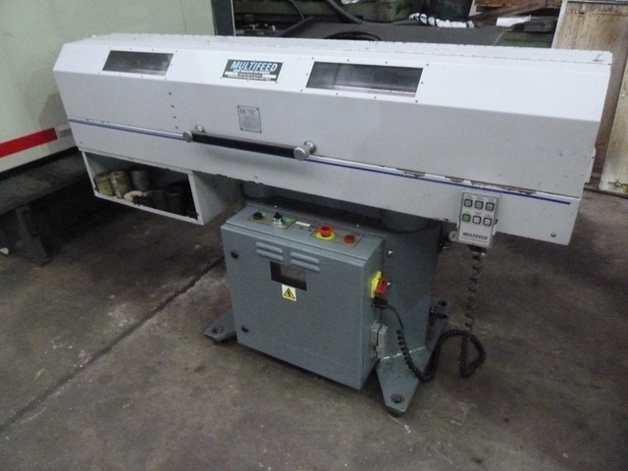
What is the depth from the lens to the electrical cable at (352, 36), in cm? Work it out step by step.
Opposite edges: (324, 37), (382, 39)
True span parallel to the image plane ≈ 35.9 cm
Apparent span = √((382 − 324)² + (39 − 37)²) = 58 px
Focal length ≈ 450 px
Depth = focal length × true span ÷ apparent span = 450 × 35.9 ÷ 58 = 278.5 cm
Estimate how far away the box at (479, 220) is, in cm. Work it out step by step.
Opposite edges: (481, 194), (473, 246)
True span parallel to the image plane ≈ 13.2 cm
Apparent span = √((481 − 473)² + (246 − 194)²) = 53 px
Depth = focal length × true span ÷ apparent span = 450 × 13.2 ÷ 53 = 112.1 cm
